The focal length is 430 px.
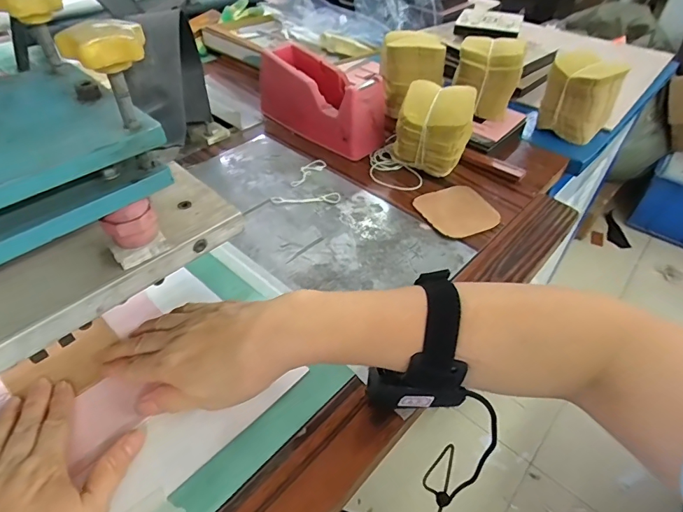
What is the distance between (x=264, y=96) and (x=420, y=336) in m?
0.496

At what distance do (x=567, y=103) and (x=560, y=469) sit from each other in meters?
0.870

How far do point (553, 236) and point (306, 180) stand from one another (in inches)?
11.67

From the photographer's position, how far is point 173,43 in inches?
17.78

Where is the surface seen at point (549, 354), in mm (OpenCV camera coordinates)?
(132, 62, 274)

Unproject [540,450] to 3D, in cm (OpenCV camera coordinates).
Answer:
(48.1, 46.9, 104.5)

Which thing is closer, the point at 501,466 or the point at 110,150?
the point at 110,150

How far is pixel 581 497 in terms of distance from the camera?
3.317 ft

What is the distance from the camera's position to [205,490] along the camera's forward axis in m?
0.288

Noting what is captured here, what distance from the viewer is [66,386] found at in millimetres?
331

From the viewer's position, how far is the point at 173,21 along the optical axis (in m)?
0.475

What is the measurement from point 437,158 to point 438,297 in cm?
28.9

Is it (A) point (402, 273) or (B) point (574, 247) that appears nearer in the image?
(A) point (402, 273)

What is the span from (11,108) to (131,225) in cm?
9.2

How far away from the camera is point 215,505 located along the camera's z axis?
284mm

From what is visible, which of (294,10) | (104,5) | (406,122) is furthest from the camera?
(294,10)

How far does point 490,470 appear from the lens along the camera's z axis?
3.366 feet

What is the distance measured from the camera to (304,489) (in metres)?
0.293

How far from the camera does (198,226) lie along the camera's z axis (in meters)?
0.312

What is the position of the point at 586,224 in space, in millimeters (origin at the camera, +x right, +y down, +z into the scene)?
(906, -118, 1596)

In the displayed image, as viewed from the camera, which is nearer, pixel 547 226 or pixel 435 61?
pixel 547 226

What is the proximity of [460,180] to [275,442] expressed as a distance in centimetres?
39.2

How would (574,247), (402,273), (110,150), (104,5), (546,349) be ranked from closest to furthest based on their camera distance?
(110,150) → (546,349) → (402,273) → (104,5) → (574,247)
